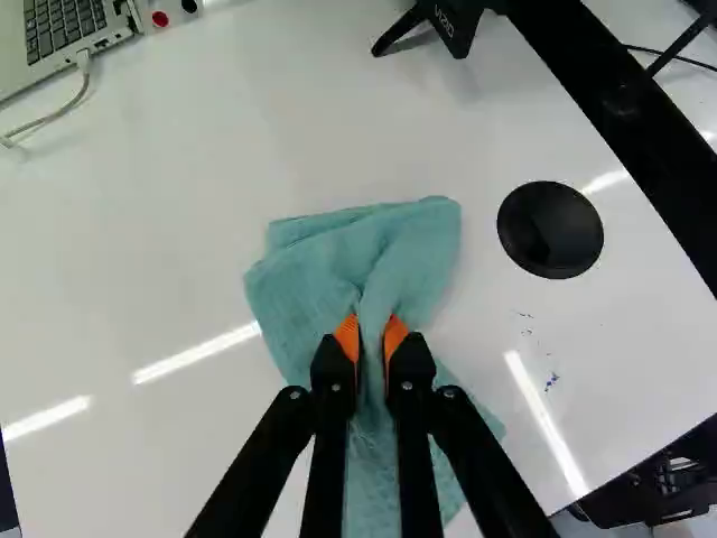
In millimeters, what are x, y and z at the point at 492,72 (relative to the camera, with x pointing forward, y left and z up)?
(266, -124, 208)

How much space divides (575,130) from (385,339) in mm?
273

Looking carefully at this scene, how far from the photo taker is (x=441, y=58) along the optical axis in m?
0.271

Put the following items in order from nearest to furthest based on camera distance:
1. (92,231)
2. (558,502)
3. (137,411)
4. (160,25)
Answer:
(558,502) < (137,411) < (92,231) < (160,25)

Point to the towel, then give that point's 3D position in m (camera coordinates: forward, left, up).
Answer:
[416,253], at (0.196, -0.034, 0.019)

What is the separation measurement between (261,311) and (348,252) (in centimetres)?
7.9

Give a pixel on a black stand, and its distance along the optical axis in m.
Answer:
(444, 22), 0.213 m

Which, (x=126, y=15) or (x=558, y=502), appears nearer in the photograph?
(x=558, y=502)

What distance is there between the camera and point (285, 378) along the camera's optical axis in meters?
0.193

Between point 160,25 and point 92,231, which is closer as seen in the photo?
point 92,231

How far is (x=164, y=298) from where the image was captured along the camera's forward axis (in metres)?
0.222

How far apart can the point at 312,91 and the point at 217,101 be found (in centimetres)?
9.5

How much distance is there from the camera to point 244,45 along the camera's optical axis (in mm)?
282

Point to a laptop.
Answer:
(63,46)

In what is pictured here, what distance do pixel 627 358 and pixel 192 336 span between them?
0.342 m

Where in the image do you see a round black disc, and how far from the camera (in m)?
[551,229], 0.226 m

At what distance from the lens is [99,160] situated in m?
0.253

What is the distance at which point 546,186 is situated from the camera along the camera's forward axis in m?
0.235

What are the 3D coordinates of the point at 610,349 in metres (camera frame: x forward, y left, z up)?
(0.204, -0.186, -0.054)

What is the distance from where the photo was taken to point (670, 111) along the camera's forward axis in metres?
0.247

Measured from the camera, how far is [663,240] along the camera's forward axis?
0.223 meters
